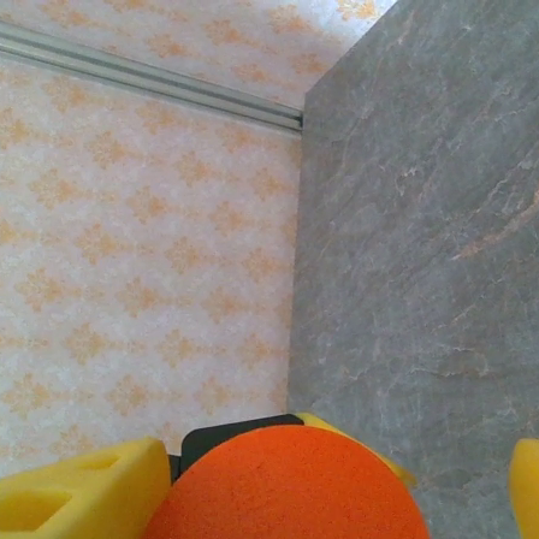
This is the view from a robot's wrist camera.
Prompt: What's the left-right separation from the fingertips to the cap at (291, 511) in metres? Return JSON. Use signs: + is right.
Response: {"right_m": -0.009}

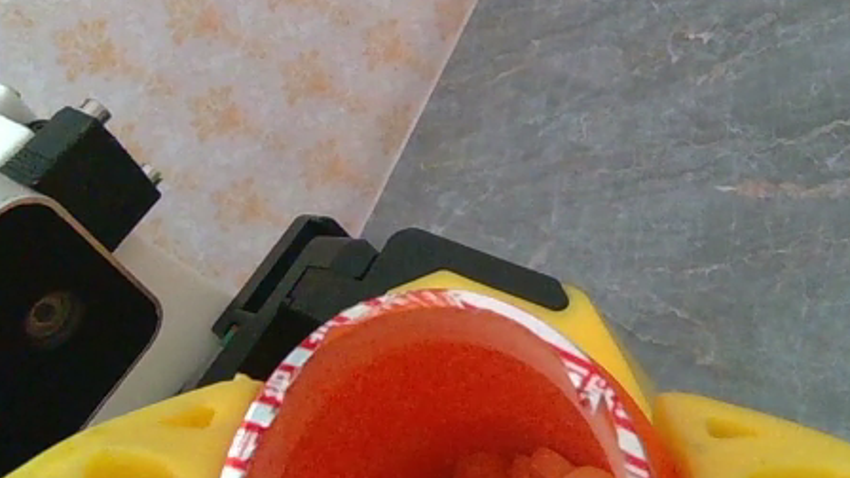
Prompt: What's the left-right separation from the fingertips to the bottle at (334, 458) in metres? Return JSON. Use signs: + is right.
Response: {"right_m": -0.016}

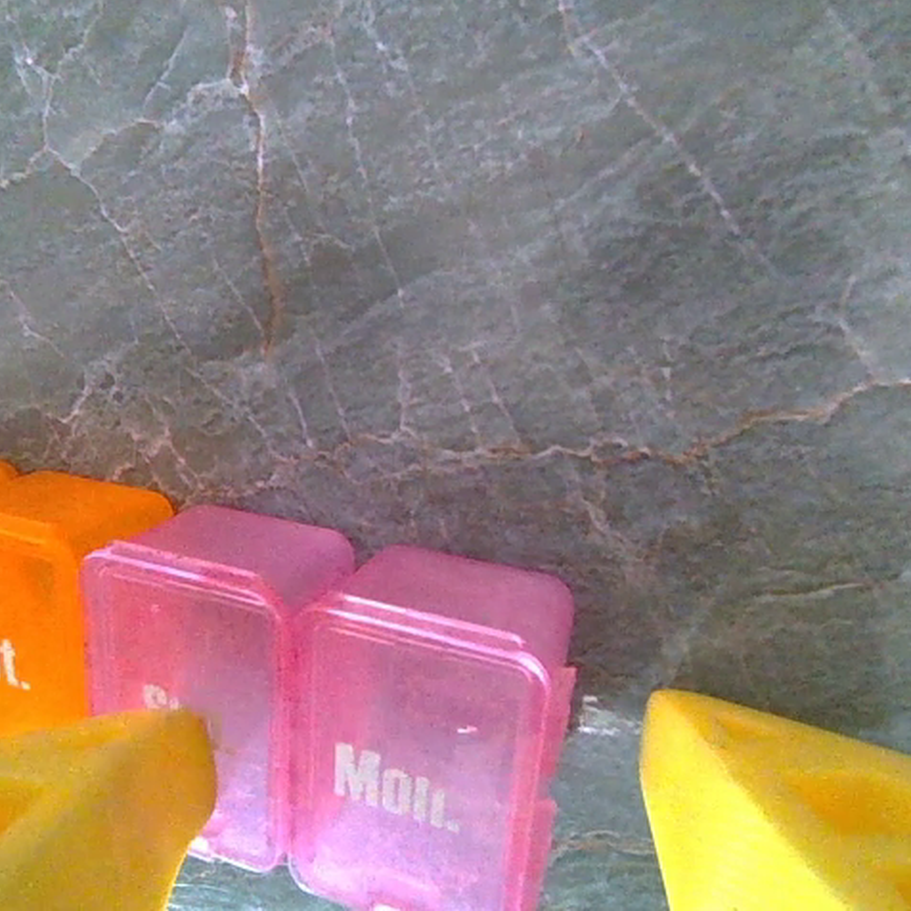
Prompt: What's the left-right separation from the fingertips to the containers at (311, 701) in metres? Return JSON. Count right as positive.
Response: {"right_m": -0.012}

